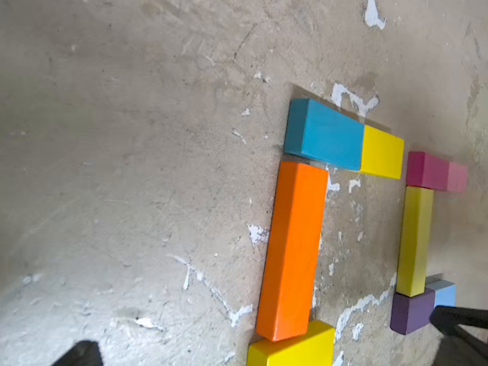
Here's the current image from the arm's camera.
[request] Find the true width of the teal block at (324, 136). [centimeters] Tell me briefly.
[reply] The true width of the teal block at (324, 136) is 3cm.
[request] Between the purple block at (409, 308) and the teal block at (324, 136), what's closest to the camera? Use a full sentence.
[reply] Between the teal block at (324, 136) and the purple block at (409, 308), the nearer to the camera turns out to be the teal block.
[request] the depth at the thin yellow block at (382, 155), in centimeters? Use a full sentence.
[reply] From the lens, the thin yellow block at (382, 155) is about 25cm away.
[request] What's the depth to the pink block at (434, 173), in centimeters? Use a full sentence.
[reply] Looking through the camera, the pink block at (434, 173) is about 32cm away.
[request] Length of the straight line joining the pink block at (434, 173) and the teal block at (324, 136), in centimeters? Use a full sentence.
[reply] The pink block at (434, 173) and the teal block at (324, 136) sit about 17cm from each other.
